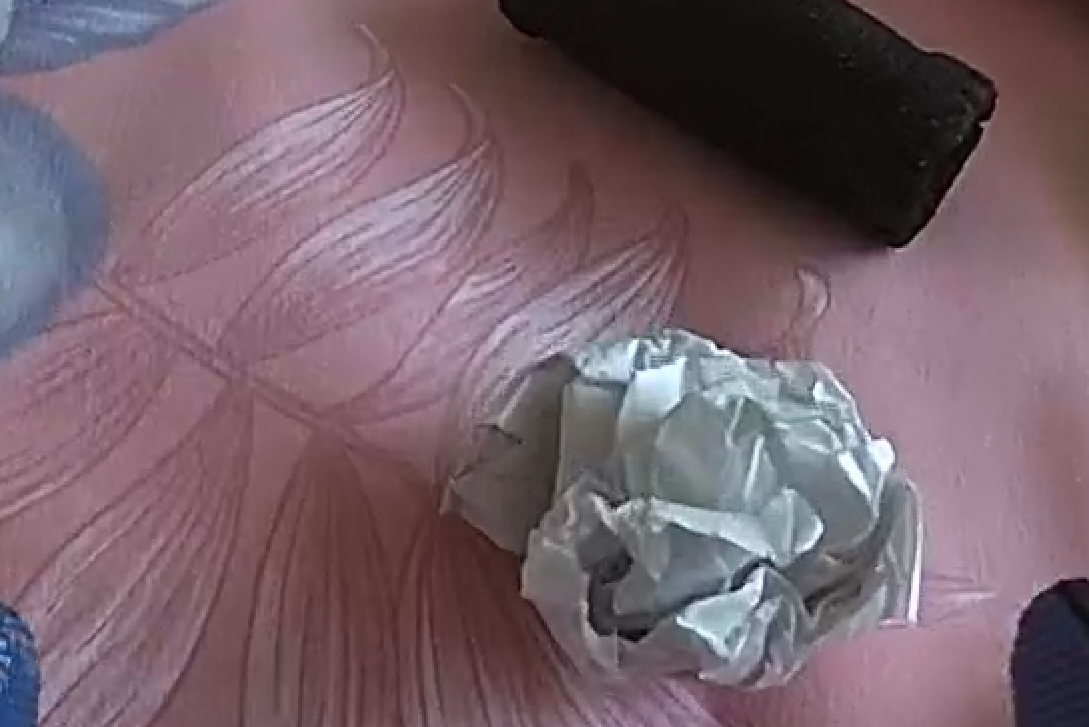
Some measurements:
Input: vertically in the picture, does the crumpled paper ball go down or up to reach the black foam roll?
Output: Up.
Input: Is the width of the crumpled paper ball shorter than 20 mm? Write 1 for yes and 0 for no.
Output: 0
